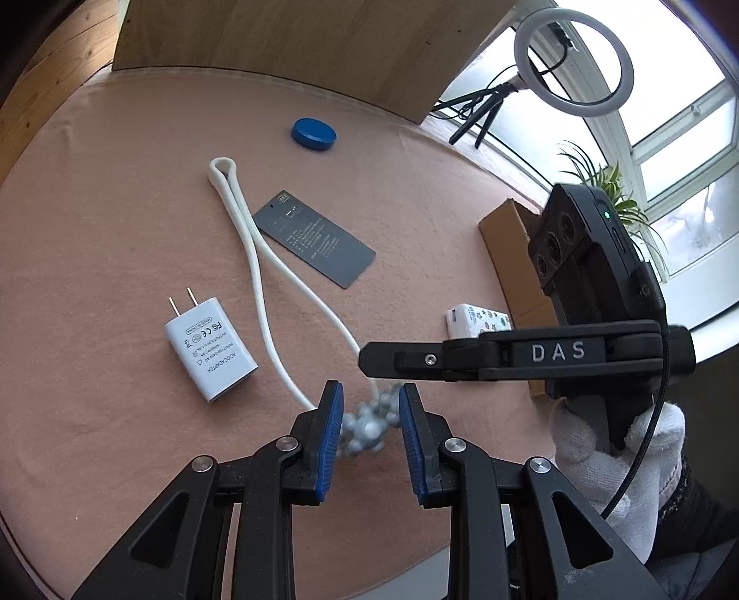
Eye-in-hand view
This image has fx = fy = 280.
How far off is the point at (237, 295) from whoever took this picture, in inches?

6.7 inches

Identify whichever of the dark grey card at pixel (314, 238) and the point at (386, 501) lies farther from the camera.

the dark grey card at pixel (314, 238)

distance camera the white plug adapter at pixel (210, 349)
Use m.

0.130 metres

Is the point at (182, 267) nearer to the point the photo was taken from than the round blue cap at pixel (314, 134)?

yes

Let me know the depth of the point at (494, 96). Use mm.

413 millimetres

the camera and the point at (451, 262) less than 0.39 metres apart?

yes

